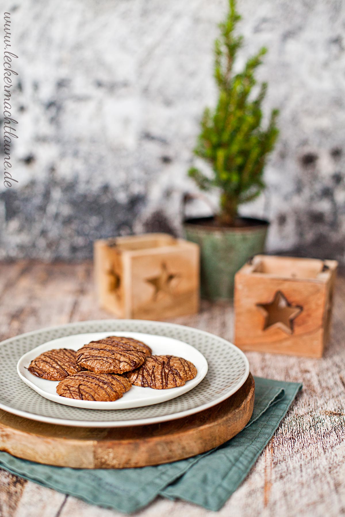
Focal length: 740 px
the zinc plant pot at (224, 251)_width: 0.118m
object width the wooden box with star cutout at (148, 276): 0.110m
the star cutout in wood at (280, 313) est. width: 0.045m
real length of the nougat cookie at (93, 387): 0.061m
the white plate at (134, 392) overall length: 0.164m
